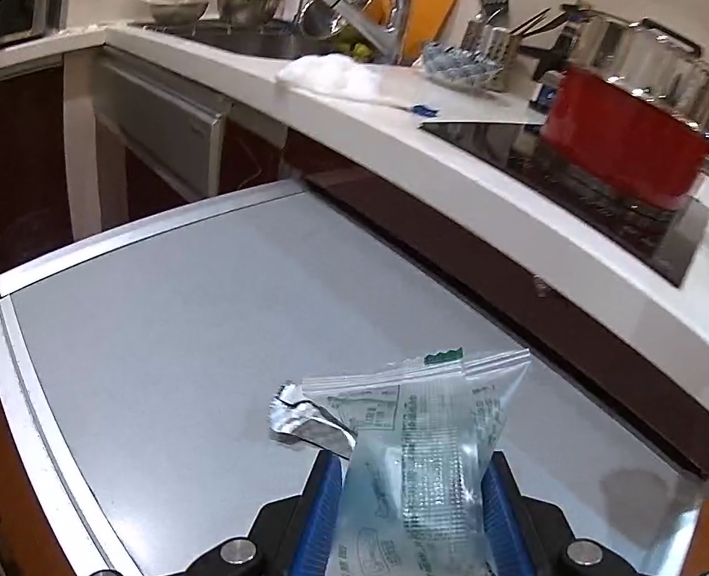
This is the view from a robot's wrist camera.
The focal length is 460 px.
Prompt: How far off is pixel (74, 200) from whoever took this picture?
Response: 117.5 cm

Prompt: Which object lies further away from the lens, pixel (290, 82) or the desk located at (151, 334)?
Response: Pixel (290, 82)

